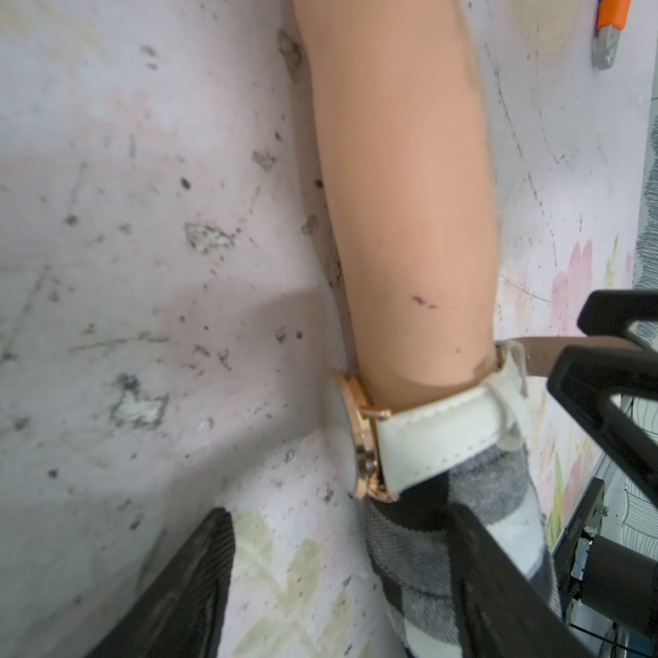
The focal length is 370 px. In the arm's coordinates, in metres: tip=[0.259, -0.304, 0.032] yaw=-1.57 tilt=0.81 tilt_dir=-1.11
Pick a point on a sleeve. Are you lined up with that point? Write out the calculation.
Sleeve: at (413, 546)
Where the gripper would land if it went straight down: (291, 494)
Gap right in the picture ≈ 0.018 m
Gap up in the picture ≈ -0.008 m
Picture right, in the arm's axes = (cos(yaw), sin(yaw)) = (cos(-1.57), sin(-1.57)) = (0.001, -1.000)
Picture up, in the arm's axes = (-sin(yaw), cos(yaw)) = (1.000, 0.001)
Move = gap right × picture right + gap up × picture up = 0.018 × (0.001, -1.000) + (-0.008) × (1.000, 0.001) = (-0.008, -0.018) m
Target = tip + move = (0.259, -0.304) + (-0.008, -0.018) = (0.251, -0.322) m
Length of the move = √((-0.008)² + (-0.018)²) = 0.01970 m
Lined up (within 0.02 m)? 0.01970 < 0.02, so yes
